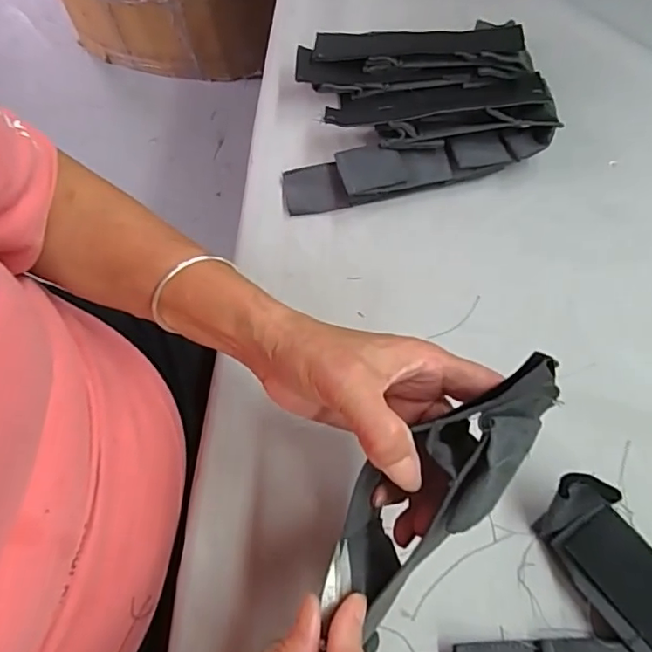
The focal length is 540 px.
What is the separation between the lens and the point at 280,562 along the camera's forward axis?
0.353 meters

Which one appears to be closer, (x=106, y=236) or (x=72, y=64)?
(x=106, y=236)

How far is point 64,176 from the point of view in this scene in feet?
1.070

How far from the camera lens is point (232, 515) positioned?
37.5 centimetres

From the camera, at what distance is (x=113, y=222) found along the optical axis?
0.319 metres

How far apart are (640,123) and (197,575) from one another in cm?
50.7

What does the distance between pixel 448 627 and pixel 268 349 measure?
19.6 cm

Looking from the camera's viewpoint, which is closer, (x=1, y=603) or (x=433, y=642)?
(x=1, y=603)

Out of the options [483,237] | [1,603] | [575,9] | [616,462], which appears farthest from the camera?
[575,9]

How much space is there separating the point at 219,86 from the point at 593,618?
1582 millimetres

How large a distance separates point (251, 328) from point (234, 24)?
1407 millimetres

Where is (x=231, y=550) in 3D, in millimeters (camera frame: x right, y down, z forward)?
(-60, 139, 365)

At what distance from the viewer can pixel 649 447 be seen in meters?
0.365

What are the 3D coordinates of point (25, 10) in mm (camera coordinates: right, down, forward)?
(-1081, -1145, 1811)

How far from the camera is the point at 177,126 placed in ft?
5.019

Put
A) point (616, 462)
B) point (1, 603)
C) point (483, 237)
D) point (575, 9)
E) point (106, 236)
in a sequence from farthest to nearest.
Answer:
point (575, 9), point (483, 237), point (616, 462), point (106, 236), point (1, 603)

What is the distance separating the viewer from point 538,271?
16.23 inches

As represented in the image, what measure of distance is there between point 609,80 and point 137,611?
0.576 meters

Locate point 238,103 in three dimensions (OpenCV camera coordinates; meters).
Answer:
(-0.255, -0.659, 1.498)

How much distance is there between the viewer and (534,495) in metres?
0.361

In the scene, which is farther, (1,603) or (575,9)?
(575,9)

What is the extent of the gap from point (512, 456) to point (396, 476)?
52 millimetres

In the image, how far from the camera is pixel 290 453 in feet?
1.245
